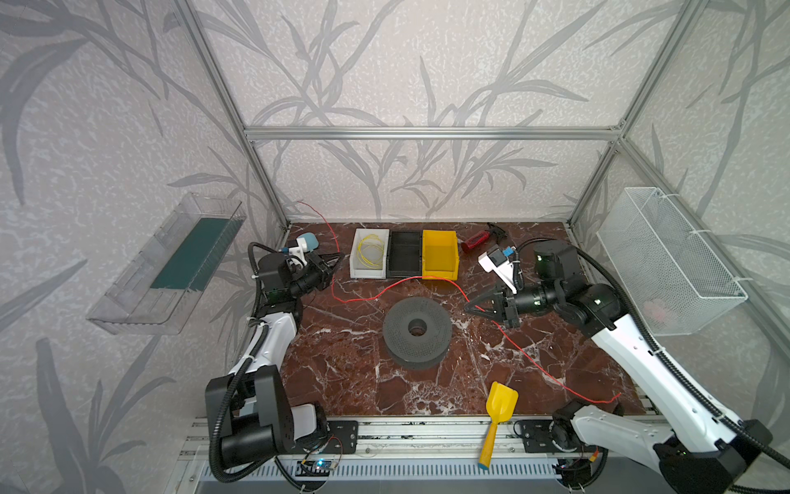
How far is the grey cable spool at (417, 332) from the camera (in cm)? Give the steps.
Edges: (391, 306), (443, 358)
Actual size ~ 21.0 cm
Apparent size = sqrt((443 - 391)**2 + (358 - 306)**2) = 74 px
Focal length ~ 300 px
Depth = focal length * actual size / apparent size = 300 * 21.0 / 74 = 85.1 cm
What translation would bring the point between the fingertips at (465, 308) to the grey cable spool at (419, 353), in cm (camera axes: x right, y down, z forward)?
-9.2, 16.1, 20.2
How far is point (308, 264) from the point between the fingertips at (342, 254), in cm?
10.3
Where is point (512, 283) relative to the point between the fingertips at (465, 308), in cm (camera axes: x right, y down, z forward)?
7.9, -5.9, -5.8
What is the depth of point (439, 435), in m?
0.766
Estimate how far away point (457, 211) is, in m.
1.249
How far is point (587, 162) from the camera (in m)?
1.079
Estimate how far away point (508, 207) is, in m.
1.243
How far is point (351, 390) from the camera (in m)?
0.827
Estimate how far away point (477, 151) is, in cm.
104.4
